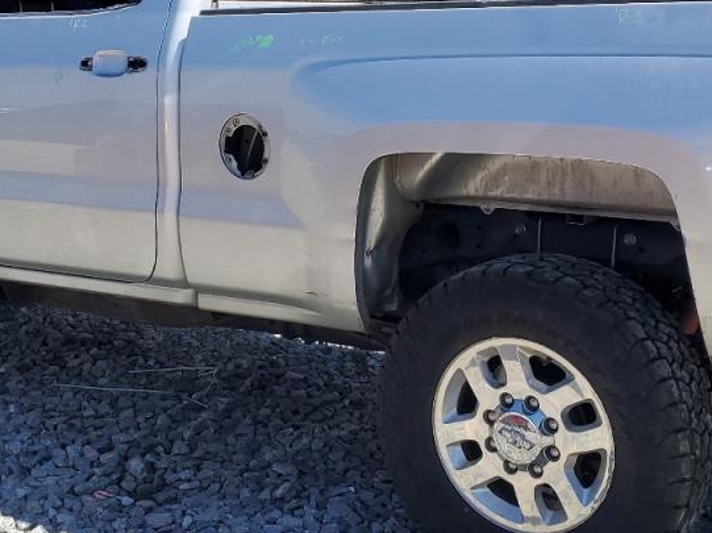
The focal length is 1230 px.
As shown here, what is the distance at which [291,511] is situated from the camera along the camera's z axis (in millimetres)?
3875

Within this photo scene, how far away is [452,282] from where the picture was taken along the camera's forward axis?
3288mm

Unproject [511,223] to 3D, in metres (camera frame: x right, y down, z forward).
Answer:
(0.46, -0.13, 3.63)

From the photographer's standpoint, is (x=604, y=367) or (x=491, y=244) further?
(x=491, y=244)

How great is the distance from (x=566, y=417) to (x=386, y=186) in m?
0.84

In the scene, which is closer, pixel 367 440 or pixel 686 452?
pixel 686 452

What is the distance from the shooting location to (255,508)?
3.90m

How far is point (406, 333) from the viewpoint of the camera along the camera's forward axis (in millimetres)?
3337

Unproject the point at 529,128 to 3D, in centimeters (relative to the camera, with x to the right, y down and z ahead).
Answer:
(44, -35, 310)

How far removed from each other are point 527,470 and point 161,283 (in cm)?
140

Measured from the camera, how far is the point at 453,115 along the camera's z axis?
321cm

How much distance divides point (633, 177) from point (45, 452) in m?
2.34

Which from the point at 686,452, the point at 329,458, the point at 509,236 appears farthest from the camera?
the point at 329,458

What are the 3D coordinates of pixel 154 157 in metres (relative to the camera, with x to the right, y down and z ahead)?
(-0.62, -0.34, 3.82)

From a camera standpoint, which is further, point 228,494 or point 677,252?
point 228,494

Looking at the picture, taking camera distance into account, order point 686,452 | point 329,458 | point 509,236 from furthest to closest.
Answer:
point 329,458 → point 509,236 → point 686,452

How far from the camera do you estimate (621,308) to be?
9.99ft

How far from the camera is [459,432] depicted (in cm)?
329

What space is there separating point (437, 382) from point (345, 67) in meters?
0.91

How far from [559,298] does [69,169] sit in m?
1.79

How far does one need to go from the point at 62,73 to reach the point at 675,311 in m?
2.08

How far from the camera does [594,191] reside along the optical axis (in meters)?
3.31

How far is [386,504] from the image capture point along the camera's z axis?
3.91 metres
